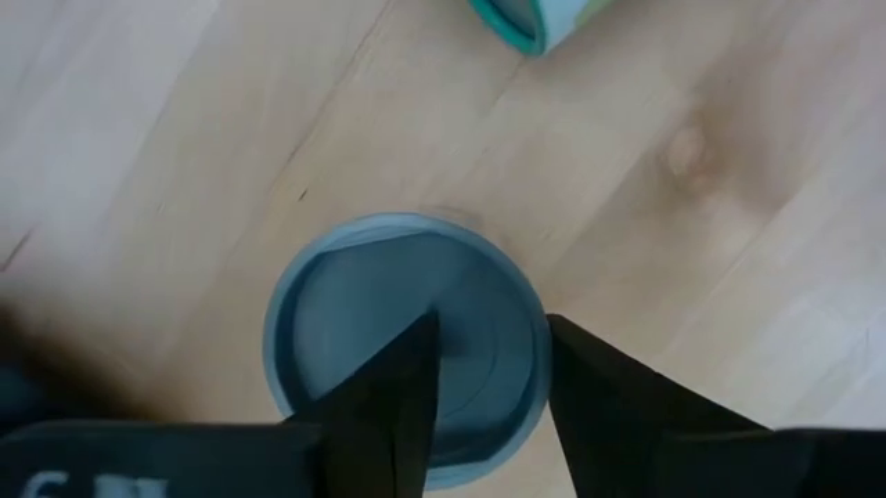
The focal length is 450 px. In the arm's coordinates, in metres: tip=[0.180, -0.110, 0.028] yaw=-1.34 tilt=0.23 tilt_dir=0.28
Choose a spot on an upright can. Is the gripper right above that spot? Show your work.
Upright can: at (357, 305)
Going straight down, the gripper lands at: (488, 331)
Error right in the picture: about -0.031 m
Error up in the picture: about 0.008 m
Picture right, in the arm's axes = (cos(yaw), sin(yaw)) = (cos(-1.34), sin(-1.34)) = (0.229, -0.973)
Picture up, in the arm's axes = (-sin(yaw), cos(yaw)) = (0.973, 0.229)
Move = error right * picture right + error up * picture up = -0.031 * (0.229, -0.973) + 0.008 * (0.973, 0.229) = (0.001, 0.032) m
Goal = tip + move = (0.180, -0.110) + (0.001, 0.032) = (0.181, -0.078) m
Length of the move = sqrt(0.001^2 + 0.032^2) = 0.032 m
Lined up (within 0.02 m)? 0.032 >= 0.02, so no
